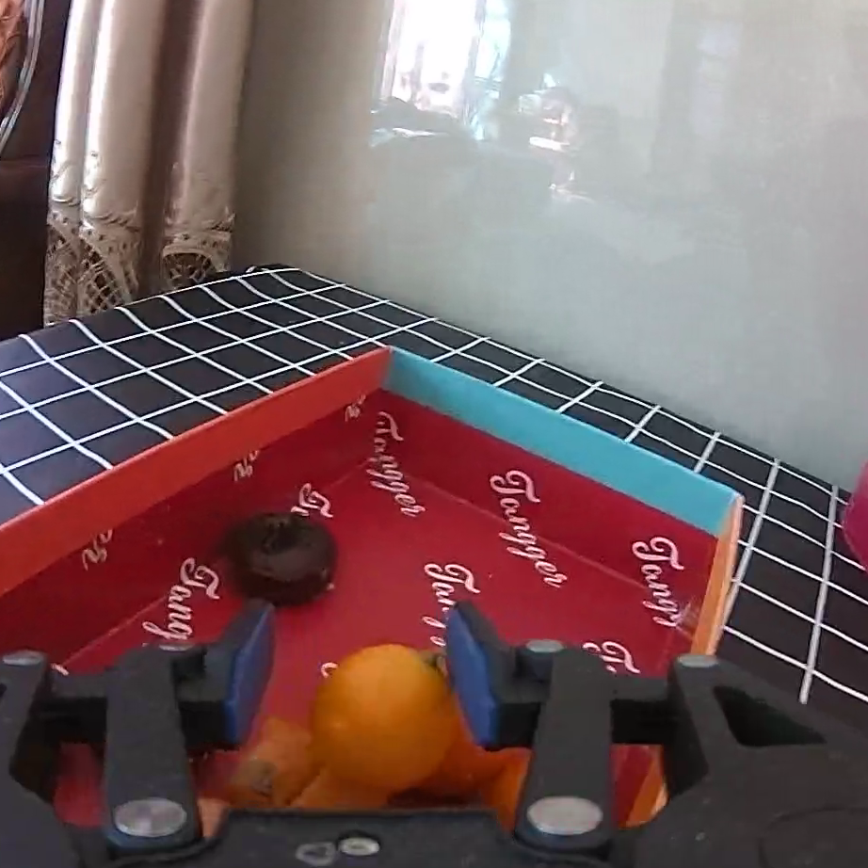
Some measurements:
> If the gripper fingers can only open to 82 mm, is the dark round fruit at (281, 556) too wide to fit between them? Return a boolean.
false
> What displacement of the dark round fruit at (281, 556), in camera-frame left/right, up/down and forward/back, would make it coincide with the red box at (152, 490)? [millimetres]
37 mm left, 23 mm up, 25 mm back
